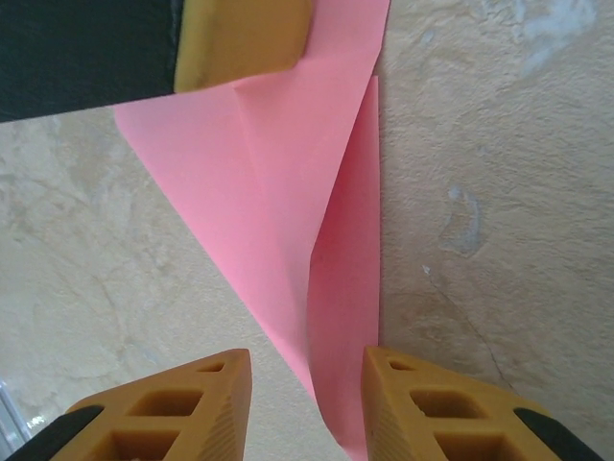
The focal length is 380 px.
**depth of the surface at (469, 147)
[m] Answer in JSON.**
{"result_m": 0.079}

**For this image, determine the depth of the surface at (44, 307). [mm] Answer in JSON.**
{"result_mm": 197}

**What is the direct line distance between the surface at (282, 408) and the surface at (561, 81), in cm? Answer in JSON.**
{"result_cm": 11.1}

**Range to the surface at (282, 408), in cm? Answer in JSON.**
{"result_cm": 11.8}

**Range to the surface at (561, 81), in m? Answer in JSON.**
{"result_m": 0.069}

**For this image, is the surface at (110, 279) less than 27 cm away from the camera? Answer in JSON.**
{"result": true}

